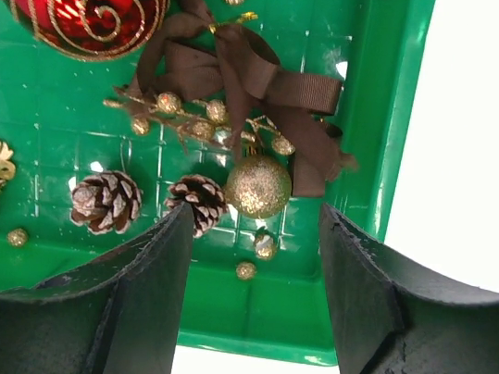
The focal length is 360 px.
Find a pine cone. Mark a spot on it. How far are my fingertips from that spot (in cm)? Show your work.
Where the fingertips would meet: pixel (256, 212), depth: about 14.9 cm
Pine cone: pixel (108, 197), depth: about 20.5 cm
Ahead = object depth - fingertip depth = 20.5 - 14.9 = 5.6 cm
Right of the fingertips: about -8.5 cm
Down from the fingertips: about -0.1 cm
Total distance = sqrt(ahead^2 + right^2 + down^2) = sqrt(5.6^2 + (-8.5)^2 + (-0.1)^2) = 10.2 cm
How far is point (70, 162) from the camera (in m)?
0.236
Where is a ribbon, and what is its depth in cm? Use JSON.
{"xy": [243, 67], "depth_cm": 18.4}
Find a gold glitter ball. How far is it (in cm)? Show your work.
Position in the image: (258, 188)
Edges: (233, 168), (284, 206)
Apparent span = sqrt((284 - 233)^2 + (206 - 168)^2) = 64 px
True span: about 3.6 cm
Depth = focal length * true span / apparent span = 360 * 3.6 / 64 = 20.2 cm
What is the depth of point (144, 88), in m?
0.209
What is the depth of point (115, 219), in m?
0.210
